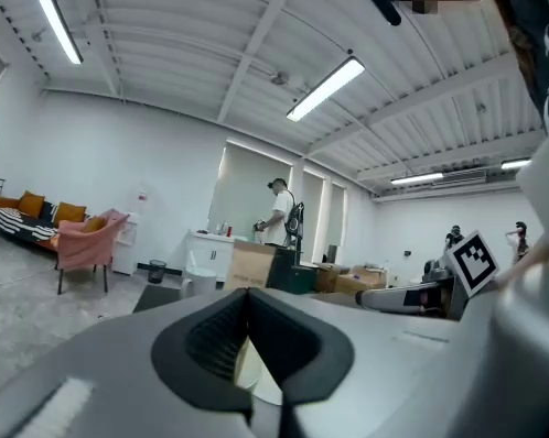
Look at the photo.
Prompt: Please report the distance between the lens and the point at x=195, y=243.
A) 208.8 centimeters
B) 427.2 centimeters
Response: A)

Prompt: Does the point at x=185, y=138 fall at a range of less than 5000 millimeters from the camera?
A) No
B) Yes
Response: B)

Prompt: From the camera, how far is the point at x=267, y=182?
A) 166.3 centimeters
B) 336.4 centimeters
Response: B)

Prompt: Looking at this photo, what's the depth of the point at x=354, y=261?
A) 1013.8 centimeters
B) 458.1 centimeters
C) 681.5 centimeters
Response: B)

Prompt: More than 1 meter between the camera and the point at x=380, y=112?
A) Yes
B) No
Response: A)

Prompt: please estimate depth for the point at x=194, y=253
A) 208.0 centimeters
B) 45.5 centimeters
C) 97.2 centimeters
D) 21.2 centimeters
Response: A)

